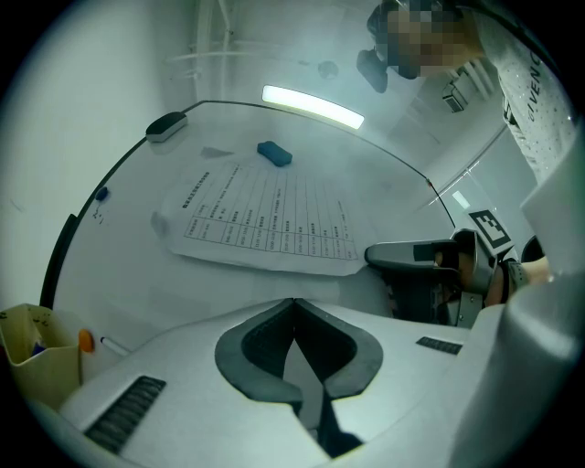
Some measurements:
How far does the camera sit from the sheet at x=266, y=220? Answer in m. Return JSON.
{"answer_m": 0.176}
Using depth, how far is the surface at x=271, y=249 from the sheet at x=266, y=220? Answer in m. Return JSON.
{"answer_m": 0.040}
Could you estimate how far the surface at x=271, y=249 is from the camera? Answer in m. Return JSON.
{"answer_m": 0.160}
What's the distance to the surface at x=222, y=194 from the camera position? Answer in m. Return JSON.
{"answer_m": 0.180}
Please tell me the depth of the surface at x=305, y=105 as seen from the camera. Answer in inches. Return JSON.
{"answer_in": 48.0}
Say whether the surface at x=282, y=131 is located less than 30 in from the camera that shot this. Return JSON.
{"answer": true}
